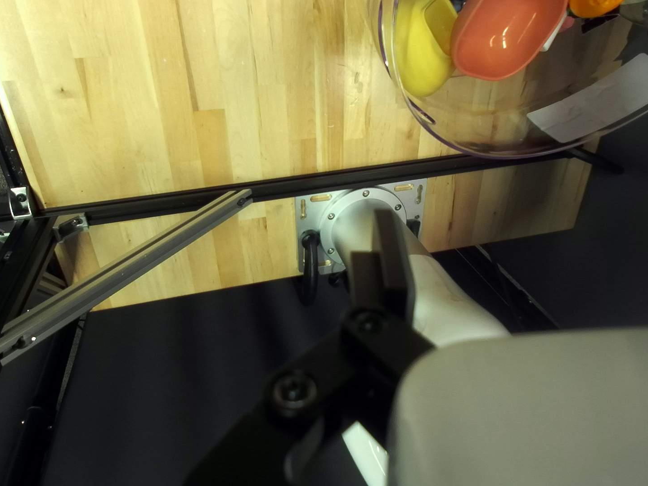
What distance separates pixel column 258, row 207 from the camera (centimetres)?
I'd say 62.0 cm.
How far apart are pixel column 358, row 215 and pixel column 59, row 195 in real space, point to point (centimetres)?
roughly 34.4 cm
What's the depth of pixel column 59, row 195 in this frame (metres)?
Roughly 0.547 m from the viewpoint.
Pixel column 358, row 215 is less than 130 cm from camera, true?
Yes.
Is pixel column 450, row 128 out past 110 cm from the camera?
No.
